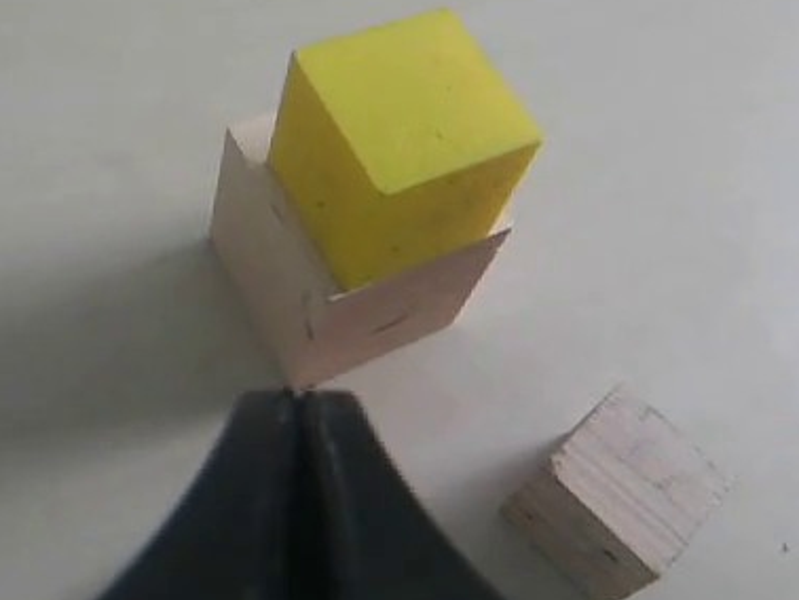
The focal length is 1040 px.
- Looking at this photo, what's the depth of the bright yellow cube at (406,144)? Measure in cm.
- Maybe 31.5 cm.
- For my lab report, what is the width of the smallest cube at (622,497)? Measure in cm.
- I'd say 6.6 cm.
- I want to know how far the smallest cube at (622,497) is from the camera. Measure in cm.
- Roughly 35.7 cm.
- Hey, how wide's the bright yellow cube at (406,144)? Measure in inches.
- Around 3.2 in across.
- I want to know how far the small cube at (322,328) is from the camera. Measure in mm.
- I'd estimate 368 mm.
